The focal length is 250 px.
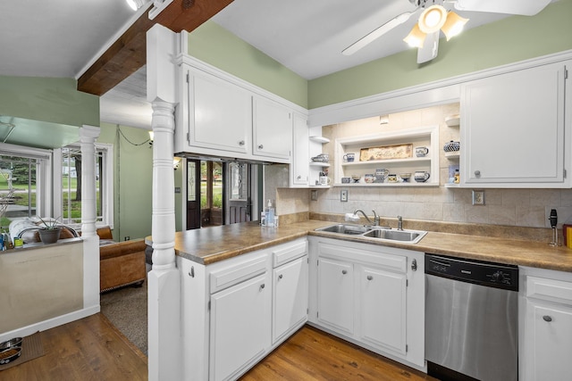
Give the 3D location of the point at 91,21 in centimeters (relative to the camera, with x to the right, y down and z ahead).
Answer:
(-138, -120, 179)

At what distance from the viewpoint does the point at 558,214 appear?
6.48 feet

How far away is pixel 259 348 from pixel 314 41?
103 inches

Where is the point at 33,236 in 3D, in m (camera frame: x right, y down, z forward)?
(-2.68, 0.49, 2.68)

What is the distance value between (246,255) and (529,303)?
1.81m

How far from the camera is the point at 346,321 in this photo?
222 cm

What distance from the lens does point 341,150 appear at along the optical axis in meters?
3.08

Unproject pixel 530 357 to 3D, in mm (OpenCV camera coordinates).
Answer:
(1479, 1011, 1527)

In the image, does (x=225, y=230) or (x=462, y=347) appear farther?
(x=225, y=230)

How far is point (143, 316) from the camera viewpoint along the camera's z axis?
8.89ft

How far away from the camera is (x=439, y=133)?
8.06 feet

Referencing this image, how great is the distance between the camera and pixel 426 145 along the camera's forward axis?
2572 millimetres

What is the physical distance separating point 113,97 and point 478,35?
163 inches

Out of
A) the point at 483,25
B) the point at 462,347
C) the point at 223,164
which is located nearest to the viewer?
the point at 462,347

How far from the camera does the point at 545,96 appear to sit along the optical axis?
5.88 ft

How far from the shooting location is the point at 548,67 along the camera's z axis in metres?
1.80

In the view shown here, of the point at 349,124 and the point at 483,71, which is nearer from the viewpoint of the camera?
the point at 483,71

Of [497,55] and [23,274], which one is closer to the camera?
[497,55]

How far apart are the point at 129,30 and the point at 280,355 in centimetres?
276

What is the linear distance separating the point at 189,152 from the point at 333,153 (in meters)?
1.89

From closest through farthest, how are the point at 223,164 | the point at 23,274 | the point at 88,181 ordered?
the point at 23,274, the point at 88,181, the point at 223,164

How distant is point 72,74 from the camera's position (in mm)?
2602

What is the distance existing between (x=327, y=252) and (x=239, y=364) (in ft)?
3.65
